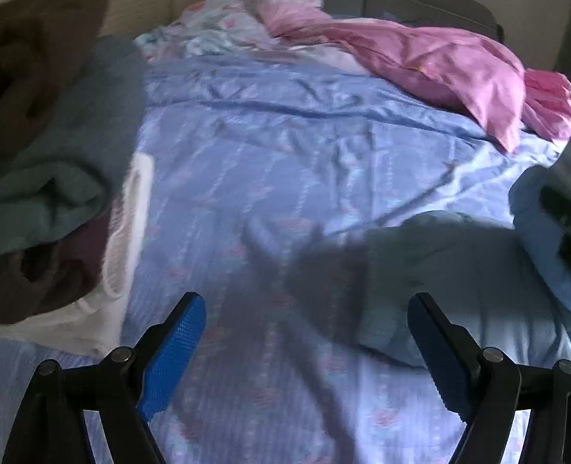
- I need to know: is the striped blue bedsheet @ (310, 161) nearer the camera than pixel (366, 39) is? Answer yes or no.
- yes
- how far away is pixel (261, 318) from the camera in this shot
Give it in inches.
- About 9.5 inches from the camera.
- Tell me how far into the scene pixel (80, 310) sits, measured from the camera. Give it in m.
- 0.201 meters from the camera.
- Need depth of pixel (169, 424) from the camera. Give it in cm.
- It's 17.9 centimeters away.
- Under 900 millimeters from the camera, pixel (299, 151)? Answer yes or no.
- yes
